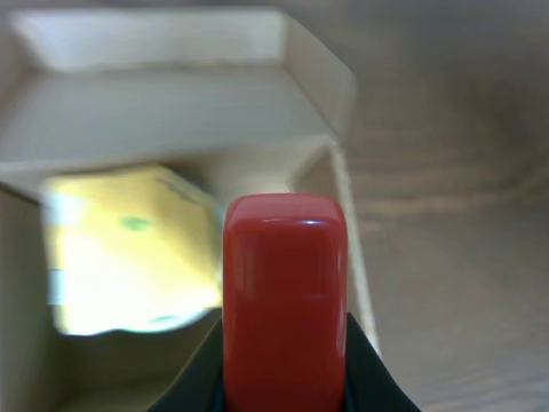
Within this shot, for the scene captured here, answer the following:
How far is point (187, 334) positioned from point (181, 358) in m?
0.018

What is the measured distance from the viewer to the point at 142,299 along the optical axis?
186 mm

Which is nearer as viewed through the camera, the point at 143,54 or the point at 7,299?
the point at 7,299

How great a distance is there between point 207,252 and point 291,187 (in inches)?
4.57

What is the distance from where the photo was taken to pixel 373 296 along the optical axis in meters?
0.313

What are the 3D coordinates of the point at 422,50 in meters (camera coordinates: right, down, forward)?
(0.147, -0.154, 0.365)

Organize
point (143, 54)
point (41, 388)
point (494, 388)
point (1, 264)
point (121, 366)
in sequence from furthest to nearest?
point (494, 388) > point (143, 54) > point (121, 366) > point (41, 388) > point (1, 264)

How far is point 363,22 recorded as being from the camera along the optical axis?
35.6cm

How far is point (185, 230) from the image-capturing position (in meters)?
0.199

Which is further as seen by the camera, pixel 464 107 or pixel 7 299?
pixel 464 107

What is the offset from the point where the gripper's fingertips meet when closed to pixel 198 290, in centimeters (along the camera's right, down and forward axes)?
(-3.9, 0.9, 9.6)

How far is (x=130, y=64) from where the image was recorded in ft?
0.960

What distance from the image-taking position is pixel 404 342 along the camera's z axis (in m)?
0.312

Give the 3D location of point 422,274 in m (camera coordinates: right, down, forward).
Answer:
(0.131, 0.060, 0.325)

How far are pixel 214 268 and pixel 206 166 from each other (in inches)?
2.44

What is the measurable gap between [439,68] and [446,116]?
0.166 ft

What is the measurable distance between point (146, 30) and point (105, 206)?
0.155 m

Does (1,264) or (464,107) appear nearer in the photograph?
(1,264)

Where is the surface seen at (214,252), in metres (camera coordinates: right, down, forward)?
(-0.032, 0.025, 0.200)

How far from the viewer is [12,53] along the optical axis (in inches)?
11.31

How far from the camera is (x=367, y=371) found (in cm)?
6.5

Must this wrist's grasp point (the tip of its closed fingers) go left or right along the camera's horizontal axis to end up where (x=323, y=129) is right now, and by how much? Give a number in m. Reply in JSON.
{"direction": "right", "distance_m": 0.030}

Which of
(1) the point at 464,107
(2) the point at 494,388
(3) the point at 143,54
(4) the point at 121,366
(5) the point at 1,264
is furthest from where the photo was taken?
(1) the point at 464,107

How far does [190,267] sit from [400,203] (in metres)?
0.212

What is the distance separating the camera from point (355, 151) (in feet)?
1.089

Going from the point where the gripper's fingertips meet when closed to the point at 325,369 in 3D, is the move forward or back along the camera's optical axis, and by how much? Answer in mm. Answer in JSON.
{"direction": "back", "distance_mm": 35}

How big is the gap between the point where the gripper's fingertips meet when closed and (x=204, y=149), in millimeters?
132
